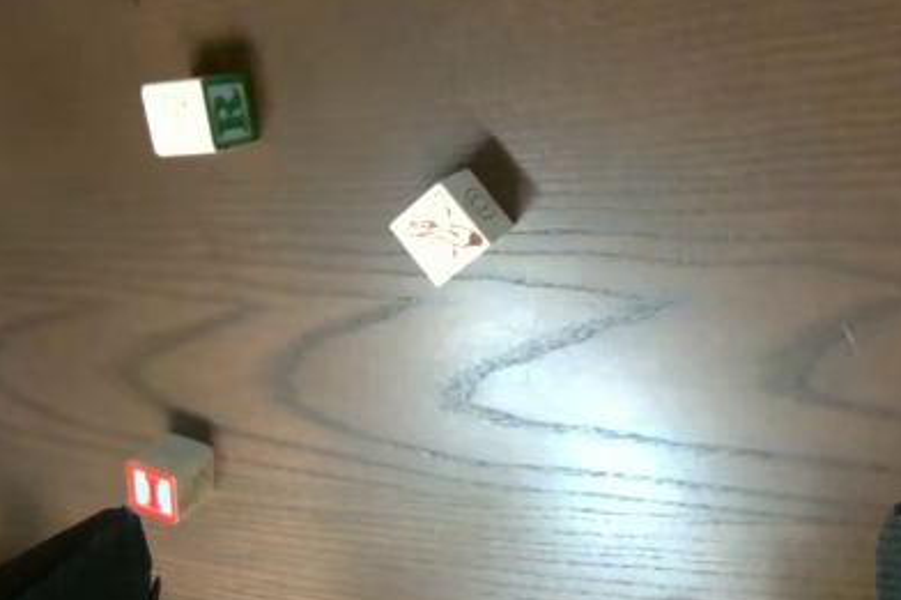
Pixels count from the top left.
hand-cam up/down offset from the gripper axis to the green-marked cube seen at column 198, row 109: 13 mm up.
side shift to align with the red-faced cube seen at column 168, row 474: 167 mm left.
the green-marked cube seen at column 198, row 109 left/right of gripper: Left.
